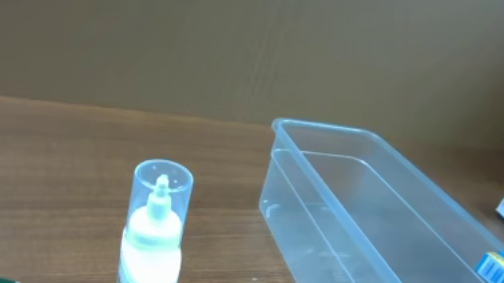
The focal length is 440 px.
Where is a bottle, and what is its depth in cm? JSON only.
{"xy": [150, 260], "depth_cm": 21.5}
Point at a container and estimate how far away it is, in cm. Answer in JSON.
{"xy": [405, 242], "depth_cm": 42.9}
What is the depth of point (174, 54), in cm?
58.4
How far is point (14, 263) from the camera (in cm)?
32.3
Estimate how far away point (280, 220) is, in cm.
42.2
